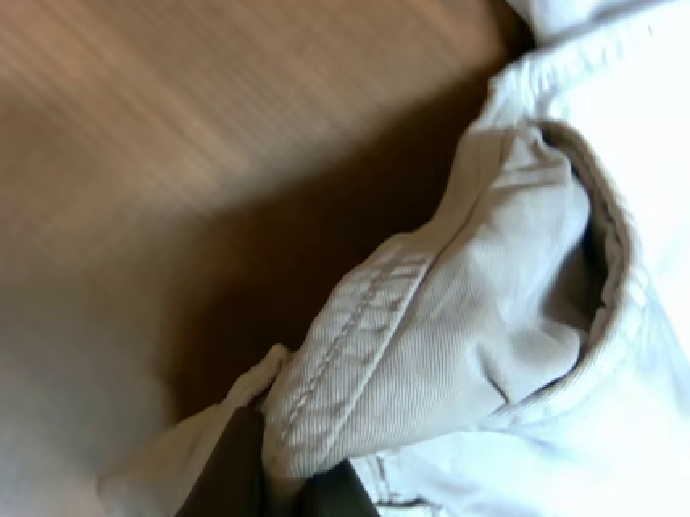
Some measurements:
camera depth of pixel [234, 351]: 8.1 inches.
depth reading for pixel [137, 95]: 7.5 inches.
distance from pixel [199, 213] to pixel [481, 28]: 6.2 inches.
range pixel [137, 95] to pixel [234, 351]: 4.2 inches.
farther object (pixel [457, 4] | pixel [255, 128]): Pixel [457, 4].
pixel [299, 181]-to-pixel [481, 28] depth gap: 1.3 inches.
